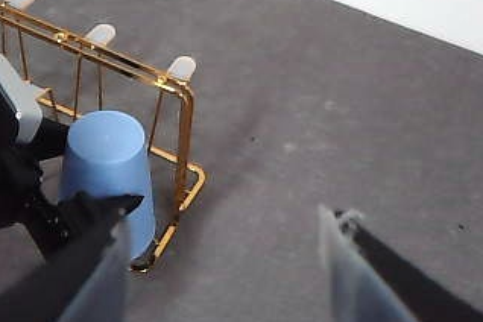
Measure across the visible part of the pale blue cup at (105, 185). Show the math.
Actual size ≈ 6.7 cm
Endpoints: (59, 189), (150, 182)
Size in the image = √((150 - 59)² + (189 - 182)²) = 91 px
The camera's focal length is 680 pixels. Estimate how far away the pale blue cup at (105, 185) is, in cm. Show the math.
Distance = focal length · actual size / size in the image = 680 · 6.7 / 91 = 50.1 cm
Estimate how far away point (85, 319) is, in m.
0.10
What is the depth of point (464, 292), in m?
0.62
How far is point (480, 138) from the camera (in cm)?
76.2
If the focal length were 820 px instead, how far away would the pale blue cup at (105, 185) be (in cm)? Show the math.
Distance = focal length · actual size / size in the image = 820 · 6.7 / 91 = 60.4 cm
